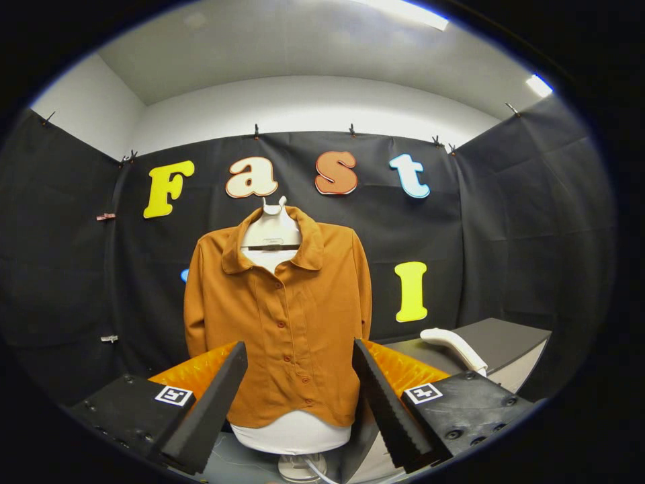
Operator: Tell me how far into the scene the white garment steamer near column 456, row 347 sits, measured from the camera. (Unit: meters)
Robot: 0.385 m
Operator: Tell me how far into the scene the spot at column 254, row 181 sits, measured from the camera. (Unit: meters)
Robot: 0.882 m
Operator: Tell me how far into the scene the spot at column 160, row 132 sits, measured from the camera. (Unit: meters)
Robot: 0.868 m
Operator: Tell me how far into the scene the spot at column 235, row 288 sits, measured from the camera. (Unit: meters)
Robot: 0.429 m
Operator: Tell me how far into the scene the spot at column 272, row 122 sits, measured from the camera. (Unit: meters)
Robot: 0.996 m
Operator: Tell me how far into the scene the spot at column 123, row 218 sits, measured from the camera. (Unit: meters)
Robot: 0.712 m
